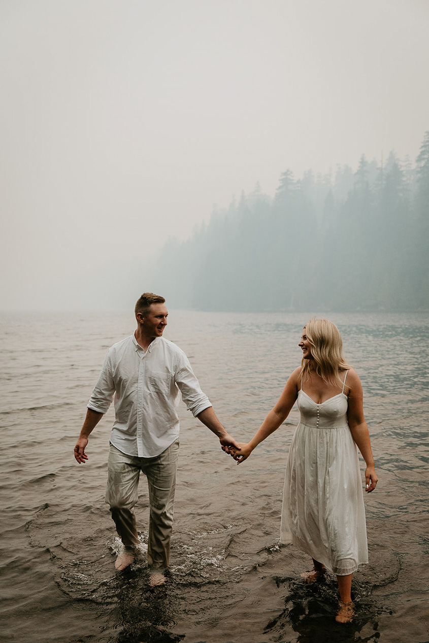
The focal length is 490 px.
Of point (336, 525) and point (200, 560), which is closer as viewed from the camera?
point (336, 525)

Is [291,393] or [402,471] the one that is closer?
[291,393]

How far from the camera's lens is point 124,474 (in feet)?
14.1

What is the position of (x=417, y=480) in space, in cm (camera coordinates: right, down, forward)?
(306, 240, 731)

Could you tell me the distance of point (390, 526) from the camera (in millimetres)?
5789

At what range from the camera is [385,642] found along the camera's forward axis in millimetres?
3693

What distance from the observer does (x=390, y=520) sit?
19.5 feet

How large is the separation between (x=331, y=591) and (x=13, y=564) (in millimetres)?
3156

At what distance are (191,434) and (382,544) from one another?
6012 mm

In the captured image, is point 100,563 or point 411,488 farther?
point 411,488

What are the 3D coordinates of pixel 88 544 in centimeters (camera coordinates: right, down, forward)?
(-139, 247, 537)

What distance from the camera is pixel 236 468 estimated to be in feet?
27.2

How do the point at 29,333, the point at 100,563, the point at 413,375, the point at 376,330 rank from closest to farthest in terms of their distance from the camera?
the point at 100,563, the point at 413,375, the point at 376,330, the point at 29,333

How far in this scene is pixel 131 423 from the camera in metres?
4.27

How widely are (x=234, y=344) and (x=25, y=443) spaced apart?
23.7 meters

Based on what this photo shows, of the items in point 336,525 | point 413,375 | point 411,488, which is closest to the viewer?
point 336,525

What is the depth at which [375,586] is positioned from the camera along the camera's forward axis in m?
4.43

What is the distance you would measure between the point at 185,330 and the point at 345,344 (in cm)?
2200

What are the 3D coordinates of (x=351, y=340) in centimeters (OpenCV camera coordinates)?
(947, 133, 3353)

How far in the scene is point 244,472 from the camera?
8.02 metres

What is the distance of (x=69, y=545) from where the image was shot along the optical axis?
5359 millimetres

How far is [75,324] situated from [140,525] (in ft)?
223

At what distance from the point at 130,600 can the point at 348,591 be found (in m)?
1.87
